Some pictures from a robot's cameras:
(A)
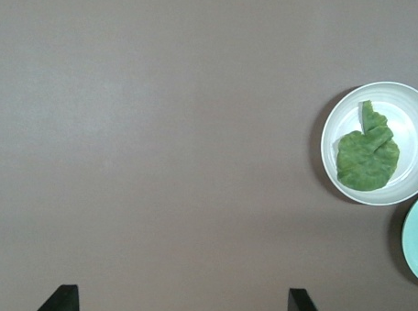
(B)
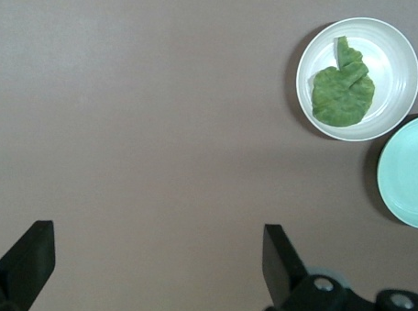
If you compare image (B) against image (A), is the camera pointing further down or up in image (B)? down
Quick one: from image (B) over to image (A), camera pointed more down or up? up
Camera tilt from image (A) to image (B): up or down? down
